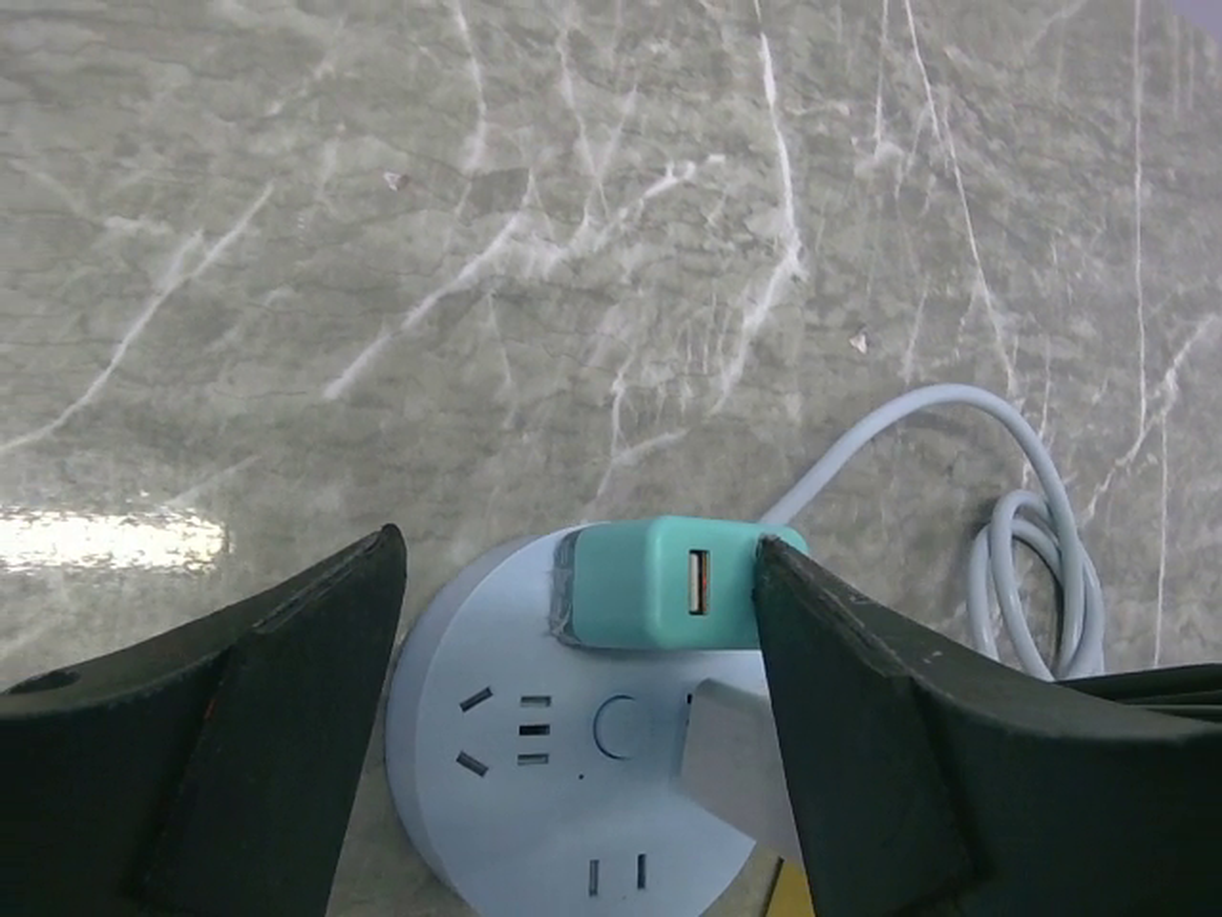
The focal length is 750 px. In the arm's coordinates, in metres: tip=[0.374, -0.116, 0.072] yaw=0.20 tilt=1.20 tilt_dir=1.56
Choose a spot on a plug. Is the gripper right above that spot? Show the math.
Plug: at (663, 581)
Spot straight below the gripper: (561, 557)
Error right in the image: about 0.011 m
Error up in the image: about -0.006 m
Image right, in the arm's axes = (cos(yaw), sin(yaw)) = (cos(0.20), sin(0.20)) = (0.980, 0.199)
Image up, in the arm's axes = (-sin(yaw), cos(yaw)) = (-0.199, 0.980)
Move = error right * image right + error up * image up = 0.011 * (0.980, 0.199) + (-0.006) * (-0.199, 0.980) = (0.012, -0.004) m
Goal = tip + move = (0.374, -0.116) + (0.012, -0.004) = (0.386, -0.120) m
Distance to move = sqrt(0.012^2 + (-0.004)^2) = 0.013 m
Lined up (within 0.02 m)? 0.013 < 0.02, so yes
